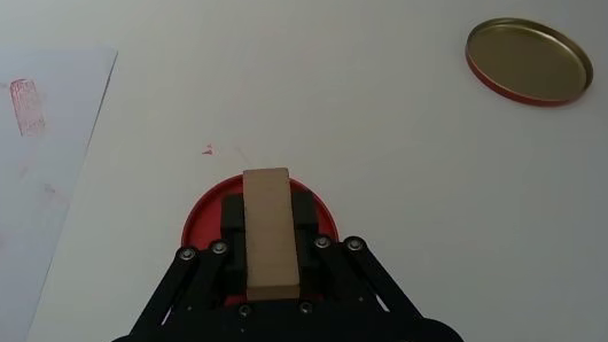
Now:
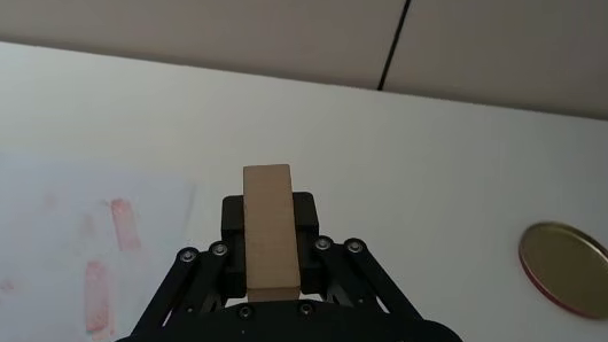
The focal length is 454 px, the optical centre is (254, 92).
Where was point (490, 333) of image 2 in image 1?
[439, 141]
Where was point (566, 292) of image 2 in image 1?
[522, 85]
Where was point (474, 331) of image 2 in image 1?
[420, 142]
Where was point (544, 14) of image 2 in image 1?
out of view
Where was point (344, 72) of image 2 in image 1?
out of view
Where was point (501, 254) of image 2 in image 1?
[448, 60]
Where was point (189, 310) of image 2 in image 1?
on the gripper
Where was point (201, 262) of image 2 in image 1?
on the gripper
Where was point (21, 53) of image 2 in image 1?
out of view
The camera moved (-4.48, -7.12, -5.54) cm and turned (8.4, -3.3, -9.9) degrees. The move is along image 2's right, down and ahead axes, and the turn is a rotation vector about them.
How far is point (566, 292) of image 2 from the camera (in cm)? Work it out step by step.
Match in image 1: (522, 85)
Lens distortion: small
Without the rotation = (522, 85) rotated by (-8.4, 3.3, 9.9) degrees = (554, 204)
Shift in y = 204 - 292 = -88 px
Pixels from centre = 204 - 92 = 112 px
Depth = (focal length × move down - pixels from centre × move ahead) / shift = (454 × (-7.12) - 112 × (-5.54)) / (-88) = (-3232.48 - (-620.48)) / (-88) = -2612 / (-88) = 29.7 cm
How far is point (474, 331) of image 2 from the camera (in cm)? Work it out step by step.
Match in image 1: (420, 142)
Lens distortion: small
Without the rotation = (420, 142) rotated by (-8.4, 3.3, 9.9) degrees = (439, 245)
Shift in y = 245 - 331 = -86 px
Pixels from centre = 245 - 92 = 153 px
Depth = (focal length × move down - pixels from centre × move ahead) / shift = (454 × (-7.12) - 153 × (-5.54)) / (-86) = (-3232.48 - (-847.62)) / (-86) = -2384.86 / (-86) = 27.7 cm
